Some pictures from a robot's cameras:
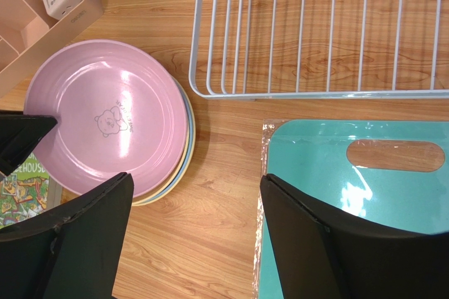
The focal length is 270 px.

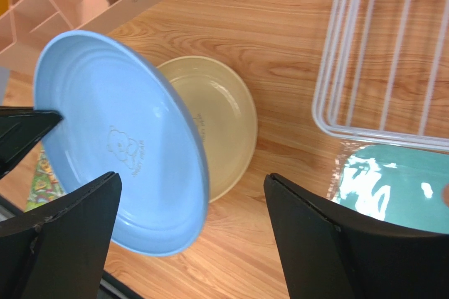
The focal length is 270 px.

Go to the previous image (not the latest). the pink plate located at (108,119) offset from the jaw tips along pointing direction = 17.4cm.
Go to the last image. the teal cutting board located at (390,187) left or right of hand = Right.
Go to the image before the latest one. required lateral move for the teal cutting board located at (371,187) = Right.
